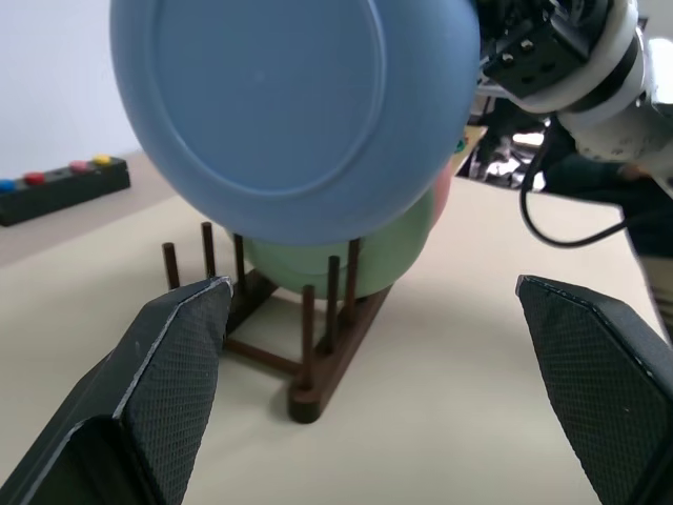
Input: Is the camera closer to the spot at pixel (647, 80) than to the spot at pixel (203, 407)?
Output: No.
Input: Out of the spot at pixel (281, 392) and the spot at pixel (272, 79), which one is the farther away?
Output: Looking at the spot at pixel (281, 392) and the spot at pixel (272, 79), the one further back is the spot at pixel (281, 392).
Input: How far does the camera sit from the spot at pixel (378, 169)?
Output: The z-distance from the camera to the spot at pixel (378, 169) is 19.0 cm.
Input: How far does the camera sit from the spot at pixel (286, 193)?
Output: The distance from the camera to the spot at pixel (286, 193) is 20.4 cm.
Input: Depth estimate for the spot at pixel (164, 49), please.
Output: The distance from the camera to the spot at pixel (164, 49) comes out to 19.2 cm.
Input: Could you tell me how far apart the spot at pixel (286, 193) and the spot at pixel (203, 407) really are?
Output: A string stretched from the spot at pixel (286, 193) to the spot at pixel (203, 407) would measure 13.7 cm.
Input: what's the real distance the spot at pixel (647, 80) to the spot at pixel (378, 169)
Output: A string stretched from the spot at pixel (647, 80) to the spot at pixel (378, 169) would measure 15.2 cm.
